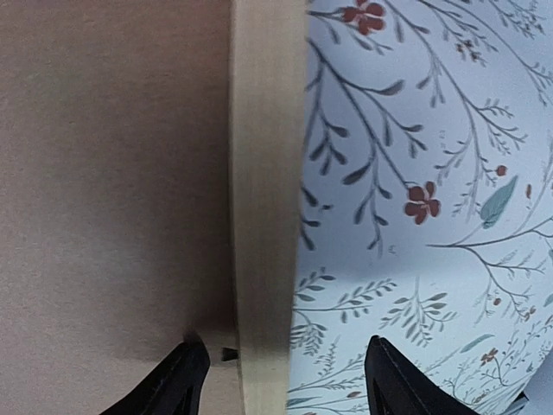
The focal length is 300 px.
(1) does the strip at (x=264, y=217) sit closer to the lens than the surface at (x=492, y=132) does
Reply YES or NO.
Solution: YES
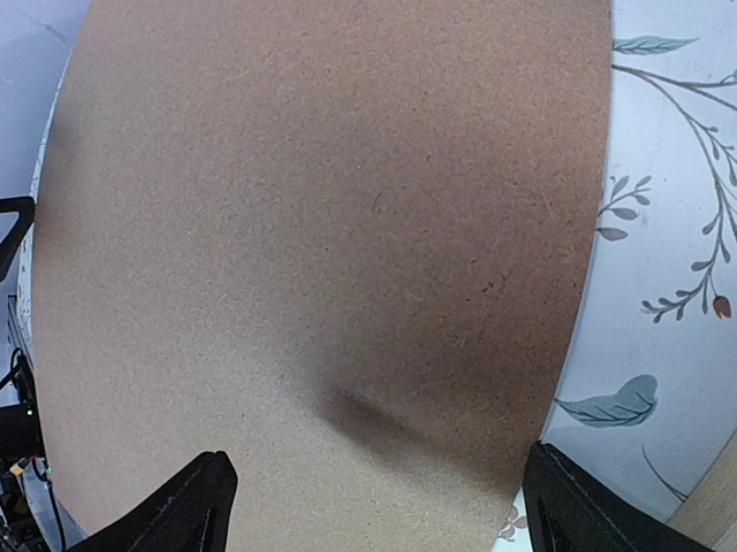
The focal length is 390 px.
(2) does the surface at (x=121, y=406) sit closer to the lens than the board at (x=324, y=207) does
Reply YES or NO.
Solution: NO
